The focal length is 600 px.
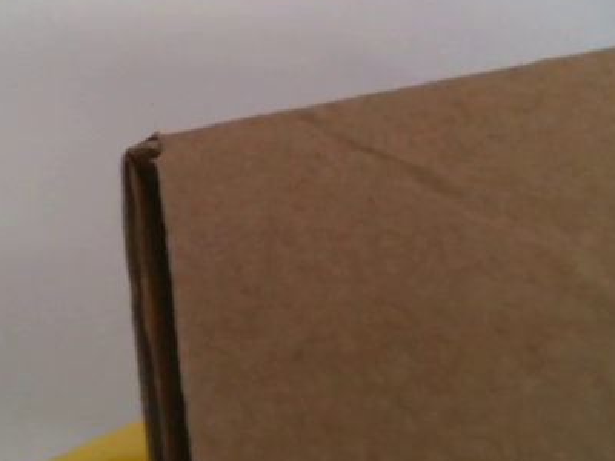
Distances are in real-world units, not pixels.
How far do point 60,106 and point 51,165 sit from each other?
2.6cm

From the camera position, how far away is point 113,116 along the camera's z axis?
8.71 inches

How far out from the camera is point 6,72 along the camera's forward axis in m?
0.206

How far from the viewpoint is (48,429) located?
0.165 metres

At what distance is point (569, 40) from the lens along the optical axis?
43.8 centimetres

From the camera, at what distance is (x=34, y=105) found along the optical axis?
0.676 ft

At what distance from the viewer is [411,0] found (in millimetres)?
362

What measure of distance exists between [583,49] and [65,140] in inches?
14.88

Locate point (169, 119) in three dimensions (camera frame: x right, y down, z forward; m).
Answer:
(-0.055, -0.044, 0.234)

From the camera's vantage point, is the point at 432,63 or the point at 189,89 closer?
the point at 189,89

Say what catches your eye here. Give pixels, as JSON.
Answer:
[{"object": "paper box", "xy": [440, 354]}]

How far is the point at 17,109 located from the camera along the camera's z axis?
0.202m

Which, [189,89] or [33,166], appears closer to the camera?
[33,166]

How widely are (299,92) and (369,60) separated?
58 millimetres

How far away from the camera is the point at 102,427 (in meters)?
0.172

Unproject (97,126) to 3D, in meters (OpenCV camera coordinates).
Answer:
(-0.078, -0.039, 0.216)
